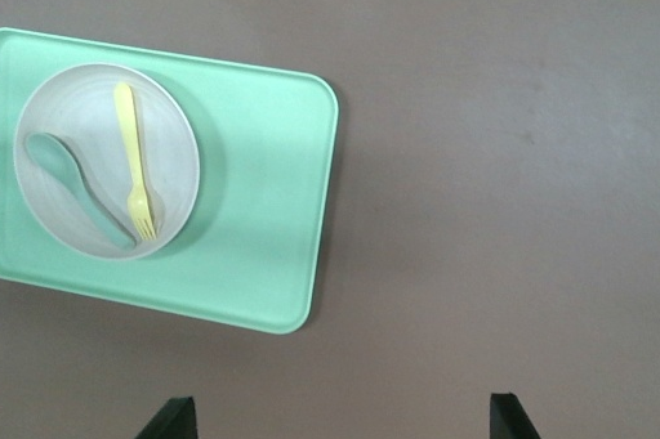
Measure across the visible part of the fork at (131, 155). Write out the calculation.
Actual span ≈ 16.1 cm
Edge pixels: (119, 83), (145, 240)
Span in pixels = √((145 − 119)² + (240 − 83)²) = 159 px
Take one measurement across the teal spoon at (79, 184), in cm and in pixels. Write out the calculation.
Actual span ≈ 14.6 cm
Edge pixels: (31, 134), (135, 242)
Span in pixels = √((135 − 31)² + (242 − 134)²) = 150 px
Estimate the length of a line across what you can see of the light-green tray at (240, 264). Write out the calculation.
Actual span ≈ 26.8 cm
Edge pixels: (125, 302), (164, 52)
Span in pixels = √((164 − 125)² + (302 − 52)²) = 253 px
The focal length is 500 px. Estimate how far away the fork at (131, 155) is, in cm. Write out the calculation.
Depth = focal length × actual span ÷ span in pixels = 500 × 16.1 ÷ 159 = 50.6 cm
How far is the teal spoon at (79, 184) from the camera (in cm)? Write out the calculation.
Depth = focal length × actual span ÷ span in pixels = 500 × 14.6 ÷ 150 = 48.7 cm
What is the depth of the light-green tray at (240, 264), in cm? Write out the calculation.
Depth = focal length × actual span ÷ span in pixels = 500 × 26.8 ÷ 253 = 53.0 cm
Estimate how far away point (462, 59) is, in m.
0.468
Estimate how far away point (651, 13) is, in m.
0.444
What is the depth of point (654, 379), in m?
0.496
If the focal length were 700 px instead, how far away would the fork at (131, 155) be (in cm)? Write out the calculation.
Depth = focal length × actual span ÷ span in pixels = 700 × 16.1 ÷ 159 = 70.9 cm
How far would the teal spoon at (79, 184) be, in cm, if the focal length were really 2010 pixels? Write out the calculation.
Depth = focal length × actual span ÷ span in pixels = 2010 × 14.6 ÷ 150 = 195.6 cm
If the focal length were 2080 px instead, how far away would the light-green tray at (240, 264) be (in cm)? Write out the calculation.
Depth = focal length × actual span ÷ span in pixels = 2080 × 26.8 ÷ 253 = 220.3 cm
